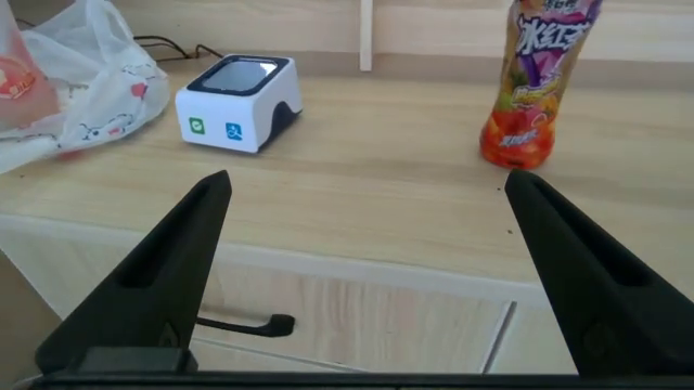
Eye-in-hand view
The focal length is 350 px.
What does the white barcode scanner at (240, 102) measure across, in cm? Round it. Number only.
13
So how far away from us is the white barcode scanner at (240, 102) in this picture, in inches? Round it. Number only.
13
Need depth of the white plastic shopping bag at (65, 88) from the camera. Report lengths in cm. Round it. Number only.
52
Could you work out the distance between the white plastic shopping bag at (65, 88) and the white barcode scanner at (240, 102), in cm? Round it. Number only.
37
